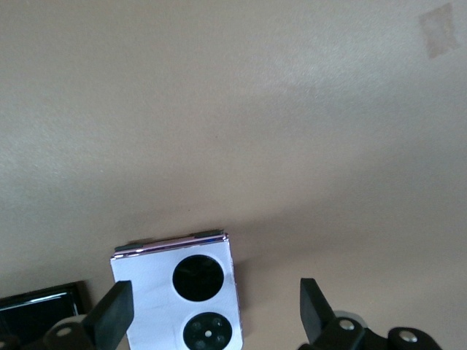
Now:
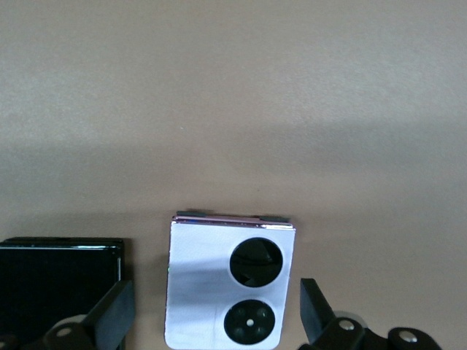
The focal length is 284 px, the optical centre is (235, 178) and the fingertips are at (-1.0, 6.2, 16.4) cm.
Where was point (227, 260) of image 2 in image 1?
[171, 282]
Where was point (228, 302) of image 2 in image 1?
[182, 319]
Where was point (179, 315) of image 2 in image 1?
[141, 341]
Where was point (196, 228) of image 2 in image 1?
[134, 260]
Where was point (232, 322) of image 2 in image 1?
[191, 337]
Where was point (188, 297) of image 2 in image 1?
[144, 323]
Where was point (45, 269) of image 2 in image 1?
[5, 329]
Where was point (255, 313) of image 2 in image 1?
[211, 324]
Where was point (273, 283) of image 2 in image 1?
[220, 293]
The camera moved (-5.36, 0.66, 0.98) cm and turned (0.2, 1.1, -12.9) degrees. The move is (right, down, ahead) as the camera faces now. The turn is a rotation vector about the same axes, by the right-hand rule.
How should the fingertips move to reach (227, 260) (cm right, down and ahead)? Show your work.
Same point in image 1: (171, 282)
Lens distortion: small
Corrected for the turn = (171, 282) rotated by (-0.2, -1.1, 12.9) degrees = (143, 266)
Parallax in x = 143 - 227 = -84 px
Pixels from centre = 143 - 235 = -92 px
Depth = (focal length * move right - pixels from centre * move ahead) / parallax = (284 * (-5.36) - (-92) * 0.98) / (-84) = (-1522.24 - (-90.16)) / (-84) = -1432.08 / (-84) = 17.0 cm
Right of the camera = (x - centre x) * depth / focal length = (227 - 235) * 17.0 / 284 = -0.5 cm
Down from the camera = (y - centre y) * depth / focal length = (260 - 178) * 17.0 / 284 = 4.9 cm
Offset = (right, down, depth) - fingertips = (-0.5, 4.9, 17.0) - (-1.0, 6.2, 16.4) = (0.5, -1.3, 0.6) cm
Between the fingers? maybe
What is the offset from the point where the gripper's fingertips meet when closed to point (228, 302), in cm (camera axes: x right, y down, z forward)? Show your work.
Same point in image 1: (182, 319)
Lens distortion: small
Corrected for the turn = (182, 319) rotated by (-0.2, -1.1, 12.9) degrees = (146, 305)
Parallax in x = 146 - 228 = -82 px
Pixels from centre = 146 - 235 = -89 px
Depth = (focal length * move right - pixels from centre * move ahead) / parallax = (284 * (-5.36) - (-89) * 0.98) / (-82) = (-1522.24 - (-87.22)) / (-82) = -1435.02 / (-82) = 17.5 cm
Right of the camera = (x - centre x) * depth / focal length = (228 - 235) * 17.5 / 284 = -0.4 cm
Down from the camera = (y - centre y) * depth / focal length = (302 - 178) * 17.5 / 284 = 7.6 cm
Offset = (right, down, depth) - fingertips = (-0.4, 7.6, 17.5) - (-1.0, 6.2, 16.4) = (0.6, 1.4, 1.1) cm
Between the fingers? maybe
